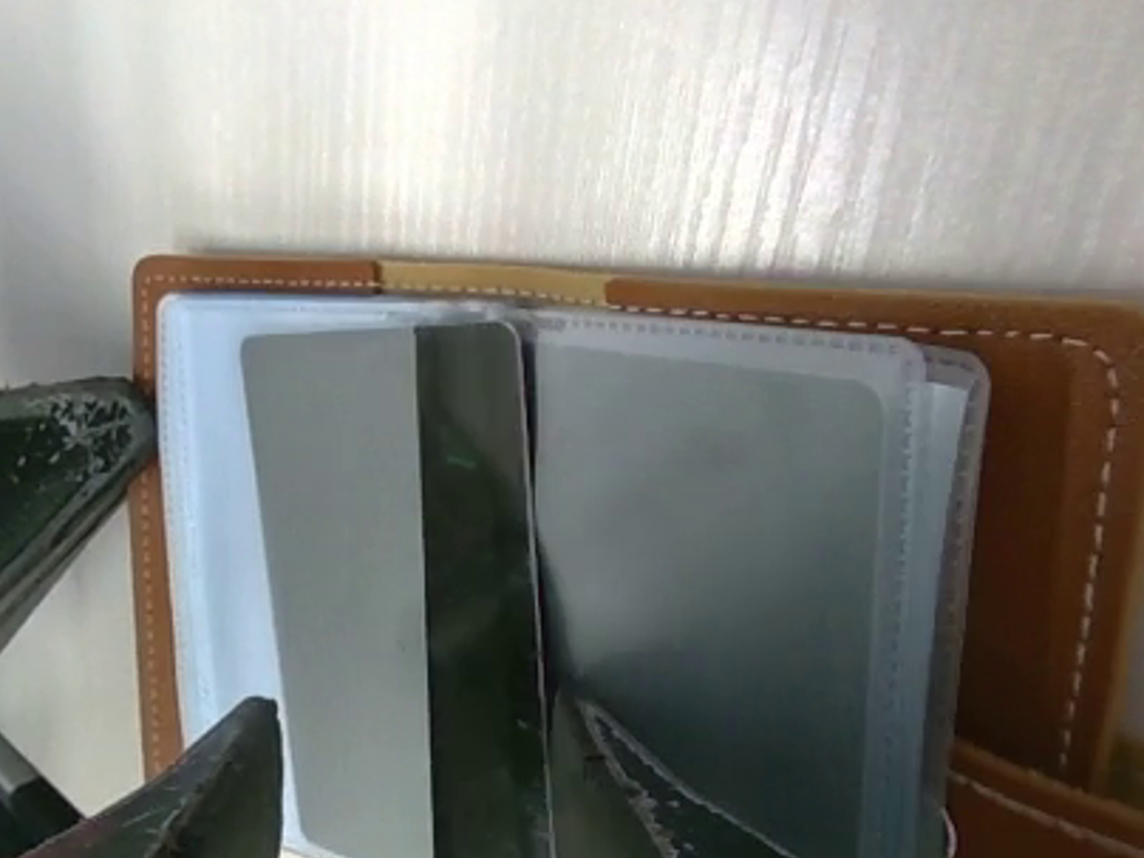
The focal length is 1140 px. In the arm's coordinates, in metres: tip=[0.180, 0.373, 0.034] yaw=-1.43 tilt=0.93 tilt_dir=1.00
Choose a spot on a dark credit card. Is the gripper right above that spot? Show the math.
Dark credit card: at (477, 593)
Where the gripper would land: (482, 679)
Error right in the image ≈ -0.001 m
Error up in the image ≈ 0.012 m
Image right, in the arm's axes = (cos(yaw), sin(yaw)) = (cos(-1.43), sin(-1.43)) = (0.140, -0.990)
Image up, in the arm's axes = (-sin(yaw), cos(yaw)) = (0.990, 0.140)
Move = error right * image right + error up * image up = -0.001 * (0.140, -0.990) + 0.012 * (0.990, 0.140) = (0.012, 0.003) m
Target = tip + move = (0.180, 0.373) + (0.012, 0.003) = (0.192, 0.376) m
Length of the move = sqrt(0.012^2 + 0.003^2) = 0.012 m
Lined up (within 0.02 m)? 0.012 < 0.02, so yes
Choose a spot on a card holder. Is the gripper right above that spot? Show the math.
Card holder: at (1043, 508)
Where the gripper would land: (482, 679)
Error right in the image ≈ 0.064 m
Error up in the image ≈ 0.036 m
Image right, in the arm's axes = (cos(yaw), sin(yaw)) = (cos(-1.43), sin(-1.43)) = (0.140, -0.990)
Image up, in the arm's axes = (-sin(yaw), cos(yaw)) = (0.990, 0.140)
Move = error right * image right + error up * image up = 0.064 * (0.140, -0.990) + 0.036 * (0.990, 0.140) = (0.045, -0.058) m
Target = tip + move = (0.180, 0.373) + (0.045, -0.058) = (0.225, 0.315) m
Length of the move = sqrt(0.045^2 + (-0.058)^2) = 0.073 m
Lined up (within 0.02 m)? 0.073 >= 0.02, so no
